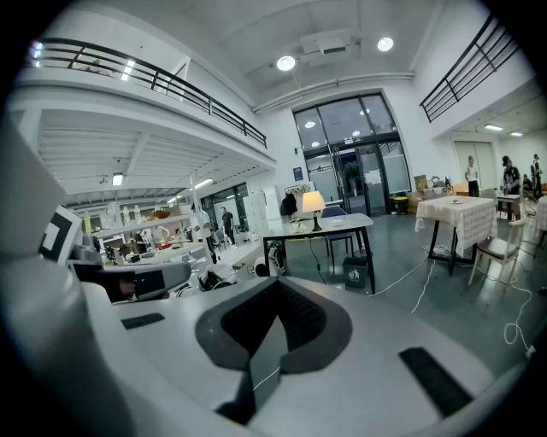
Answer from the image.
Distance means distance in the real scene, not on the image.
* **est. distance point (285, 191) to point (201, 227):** 318 centimetres
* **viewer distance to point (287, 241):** 350 centimetres
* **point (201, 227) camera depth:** 171 centimetres
